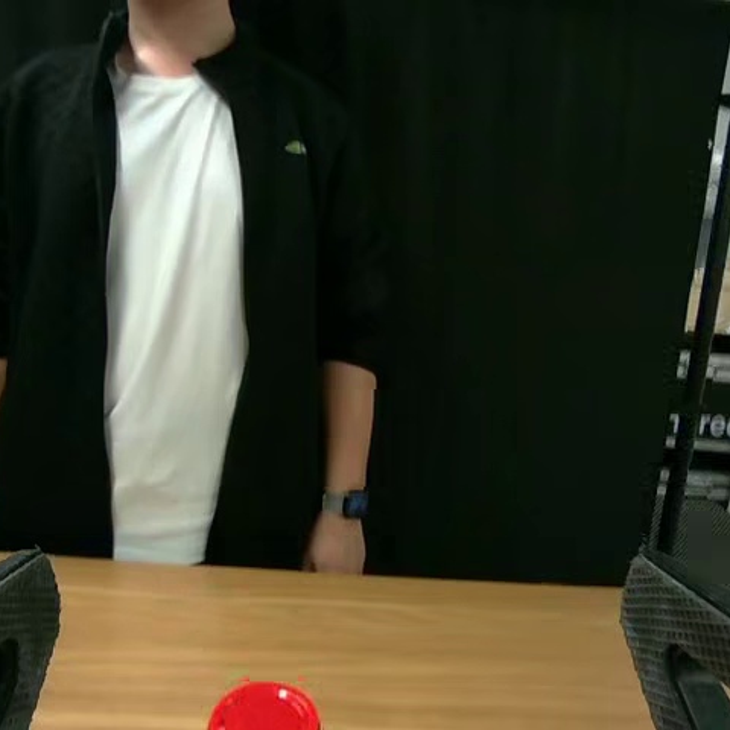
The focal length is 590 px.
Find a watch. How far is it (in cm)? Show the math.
Position in the image: (349, 505)
Edge pixels: (323, 504), (367, 504)
Apparent size = 367 − 323 = 44 px
Real size ≈ 5.6 cm
Distance from the camera = focal length × real size ÷ apparent size = 590 × 5.6 ÷ 44 = 75.1 cm
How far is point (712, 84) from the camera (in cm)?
84.7
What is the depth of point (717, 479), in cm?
206.6
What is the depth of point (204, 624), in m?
0.582
